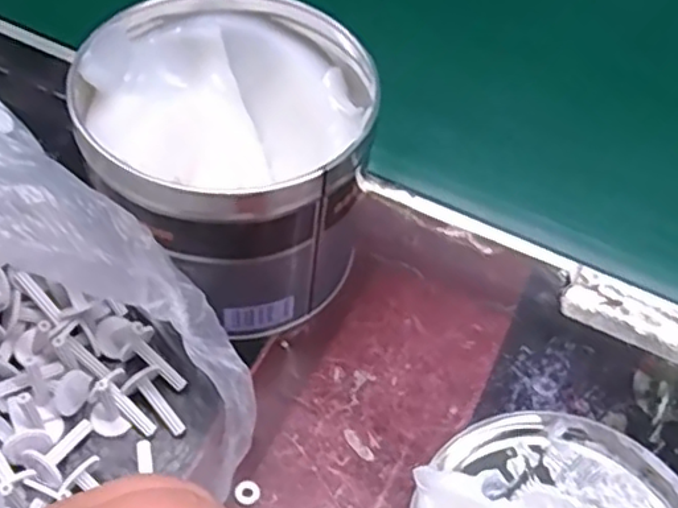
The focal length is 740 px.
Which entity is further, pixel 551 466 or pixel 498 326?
pixel 498 326

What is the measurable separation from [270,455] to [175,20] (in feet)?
0.680

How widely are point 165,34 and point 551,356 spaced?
0.242m

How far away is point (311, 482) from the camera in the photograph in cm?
31.2

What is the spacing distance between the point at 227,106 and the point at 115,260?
127 millimetres

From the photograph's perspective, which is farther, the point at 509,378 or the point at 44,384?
the point at 509,378

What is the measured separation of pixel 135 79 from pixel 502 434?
23.7 centimetres

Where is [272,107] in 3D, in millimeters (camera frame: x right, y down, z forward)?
(-32, -70, 369)

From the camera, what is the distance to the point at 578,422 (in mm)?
337

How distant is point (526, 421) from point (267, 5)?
0.744 feet

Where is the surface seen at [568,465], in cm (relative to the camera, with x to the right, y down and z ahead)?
(10.5, 9.6, 33.0)

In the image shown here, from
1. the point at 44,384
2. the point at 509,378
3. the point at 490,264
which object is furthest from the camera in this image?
the point at 490,264

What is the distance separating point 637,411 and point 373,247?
0.154m

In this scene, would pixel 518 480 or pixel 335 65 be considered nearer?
pixel 518 480

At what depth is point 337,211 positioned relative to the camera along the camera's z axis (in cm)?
32.0

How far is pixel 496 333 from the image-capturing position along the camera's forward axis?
37.2cm

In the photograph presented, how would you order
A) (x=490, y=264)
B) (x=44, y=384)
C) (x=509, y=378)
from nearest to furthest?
(x=44, y=384) < (x=509, y=378) < (x=490, y=264)

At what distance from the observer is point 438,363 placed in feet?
1.175

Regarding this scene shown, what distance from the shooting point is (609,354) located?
0.373 metres

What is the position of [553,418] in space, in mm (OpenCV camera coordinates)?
(99, 77, 337)

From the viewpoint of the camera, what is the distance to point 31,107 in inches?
18.40

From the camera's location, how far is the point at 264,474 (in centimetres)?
31.3

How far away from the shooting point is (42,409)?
0.315 metres
